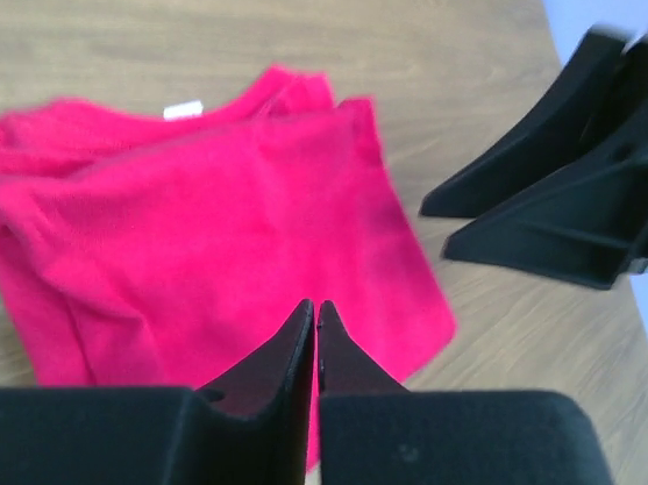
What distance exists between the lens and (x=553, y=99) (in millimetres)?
222

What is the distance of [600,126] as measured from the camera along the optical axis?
0.220 meters

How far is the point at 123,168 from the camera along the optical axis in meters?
0.213

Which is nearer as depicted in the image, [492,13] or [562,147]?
[562,147]

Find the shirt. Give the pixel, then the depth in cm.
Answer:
(192, 235), 23.7 cm

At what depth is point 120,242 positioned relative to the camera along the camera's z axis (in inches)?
8.44

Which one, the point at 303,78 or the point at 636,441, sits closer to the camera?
the point at 303,78

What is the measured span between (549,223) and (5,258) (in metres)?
0.238

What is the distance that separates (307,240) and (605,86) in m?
0.178

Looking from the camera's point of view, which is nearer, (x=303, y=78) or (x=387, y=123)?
(x=303, y=78)

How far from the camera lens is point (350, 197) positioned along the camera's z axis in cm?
31.7

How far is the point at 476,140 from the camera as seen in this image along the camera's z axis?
1.513ft

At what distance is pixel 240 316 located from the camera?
24.1 cm

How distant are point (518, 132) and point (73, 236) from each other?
21.5cm

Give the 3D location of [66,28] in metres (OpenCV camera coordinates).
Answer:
(-0.135, -0.112, 0.242)

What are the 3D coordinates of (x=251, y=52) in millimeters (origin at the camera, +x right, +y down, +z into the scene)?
(-49, -129, 312)

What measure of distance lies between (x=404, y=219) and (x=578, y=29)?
543mm

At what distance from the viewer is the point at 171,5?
28.3 centimetres
